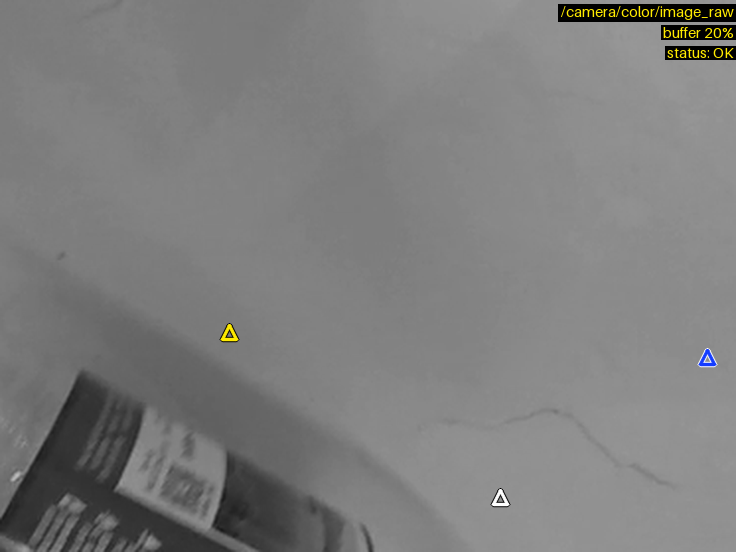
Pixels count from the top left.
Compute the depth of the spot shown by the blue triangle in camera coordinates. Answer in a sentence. From the lens, the spot shown by the blue triangle is about 358 mm away.
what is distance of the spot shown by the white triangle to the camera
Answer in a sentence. The camera's distance to the spot shown by the white triangle comes out to 287 mm.
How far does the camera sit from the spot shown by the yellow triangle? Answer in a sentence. Along the camera's viewing axis, the spot shown by the yellow triangle is 251 mm out.
